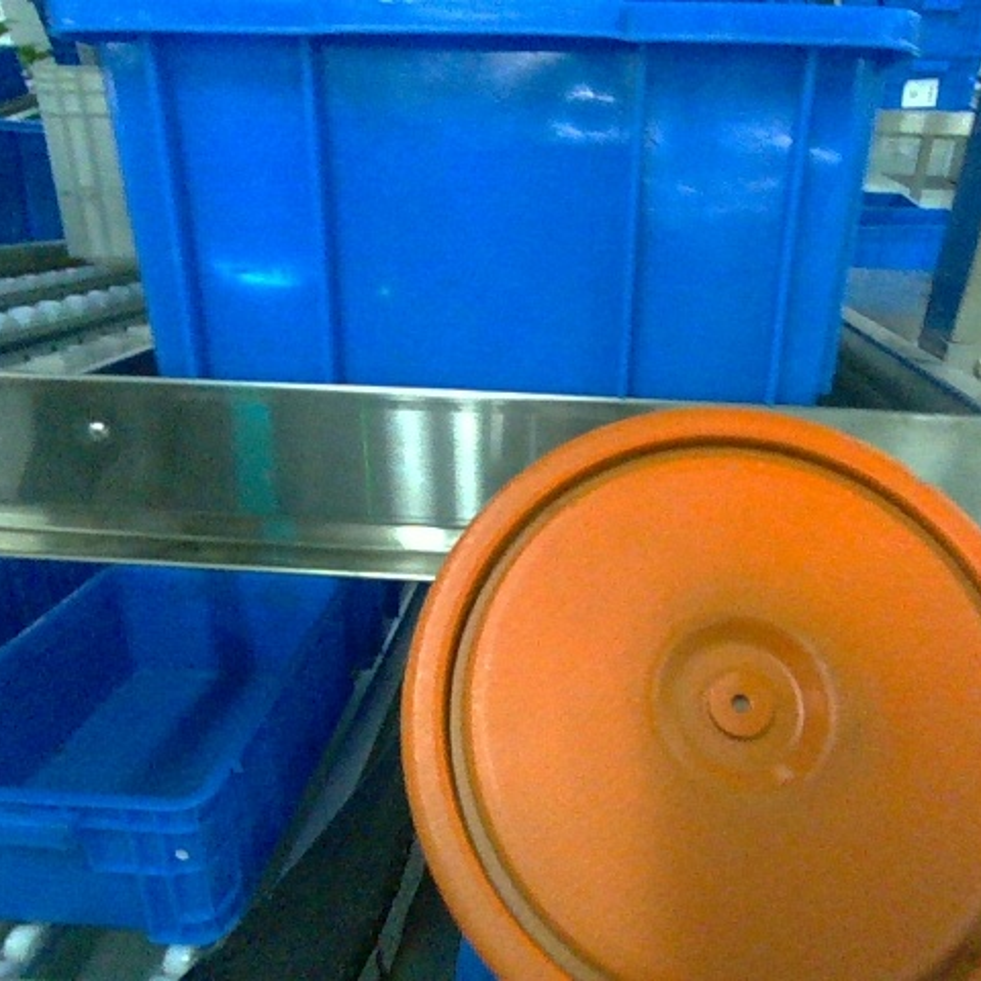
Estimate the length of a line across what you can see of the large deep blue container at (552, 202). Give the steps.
Actual span ~ 31.8 cm
Opposite edges: (127, 202), (859, 202)
Span in pixels = 859 - 127 = 732 px
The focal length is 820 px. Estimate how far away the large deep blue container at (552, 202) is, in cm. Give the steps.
Depth = focal length * actual span / span in pixels = 820 * 31.8 / 732 = 35.6 cm
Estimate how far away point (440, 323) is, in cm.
36.8
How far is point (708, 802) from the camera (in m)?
0.07
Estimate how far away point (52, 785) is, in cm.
89.8
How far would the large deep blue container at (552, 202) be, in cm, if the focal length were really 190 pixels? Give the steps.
Depth = focal length * actual span / span in pixels = 190 * 31.8 / 732 = 8.3 cm
